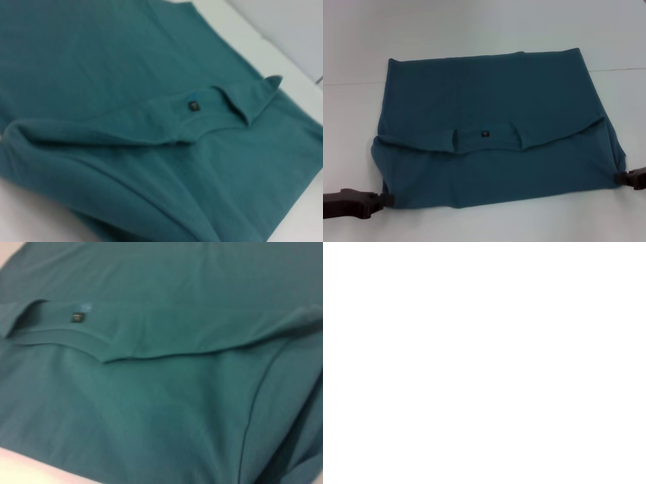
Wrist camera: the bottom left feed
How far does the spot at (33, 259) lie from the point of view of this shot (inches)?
19.1 in
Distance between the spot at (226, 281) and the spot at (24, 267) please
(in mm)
325 mm
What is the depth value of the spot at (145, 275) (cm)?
38.0 cm
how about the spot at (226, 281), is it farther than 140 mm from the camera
Yes
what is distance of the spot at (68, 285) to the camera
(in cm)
41.4 cm
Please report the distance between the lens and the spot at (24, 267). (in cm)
48.0 cm
